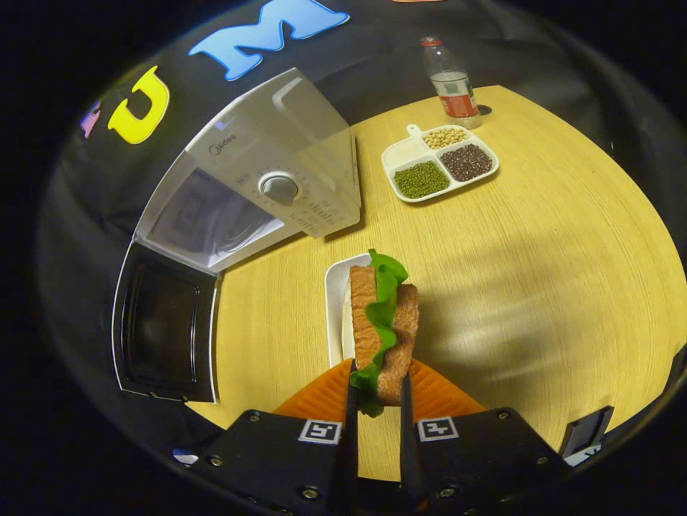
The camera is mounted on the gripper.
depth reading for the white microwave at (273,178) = 21.6cm
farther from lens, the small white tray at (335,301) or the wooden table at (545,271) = the small white tray
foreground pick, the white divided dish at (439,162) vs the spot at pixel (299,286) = the white divided dish at (439,162)
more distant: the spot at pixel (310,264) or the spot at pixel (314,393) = the spot at pixel (310,264)
